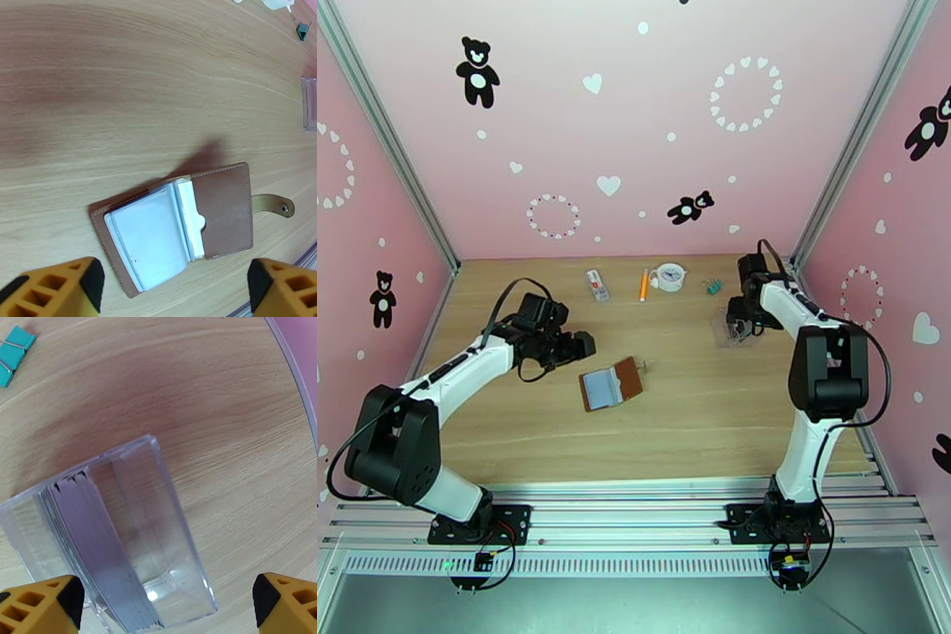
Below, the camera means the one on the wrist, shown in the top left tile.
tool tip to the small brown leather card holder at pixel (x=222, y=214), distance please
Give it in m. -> Around 0.132 m
